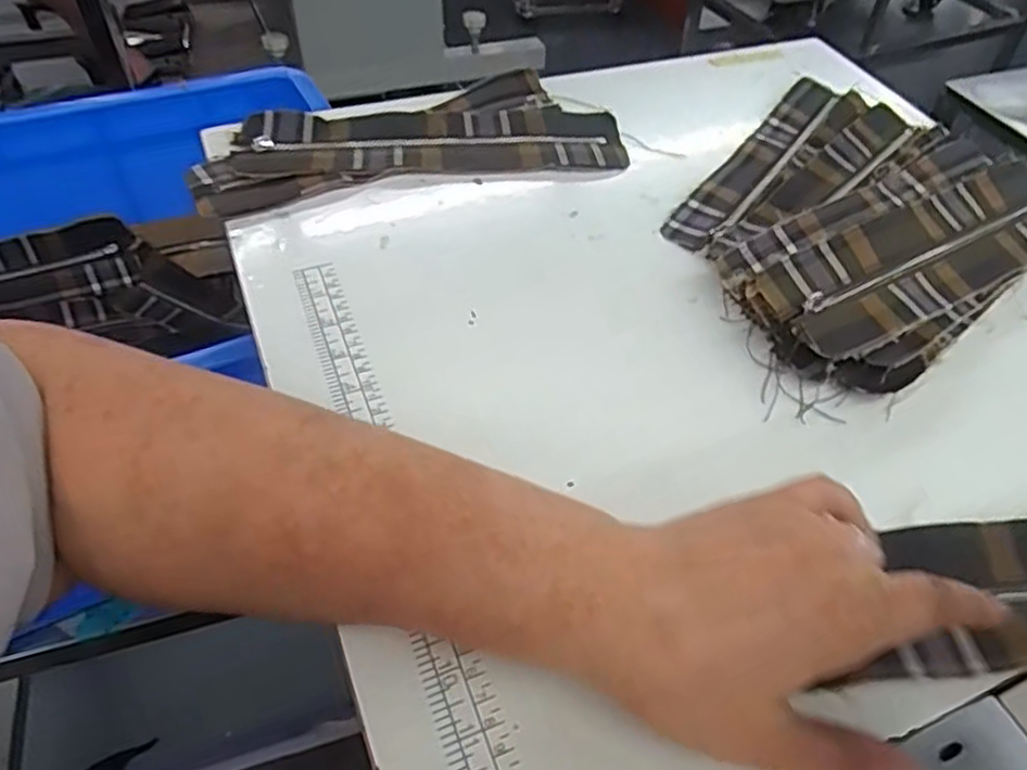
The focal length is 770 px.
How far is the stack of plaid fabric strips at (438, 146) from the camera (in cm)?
53.1
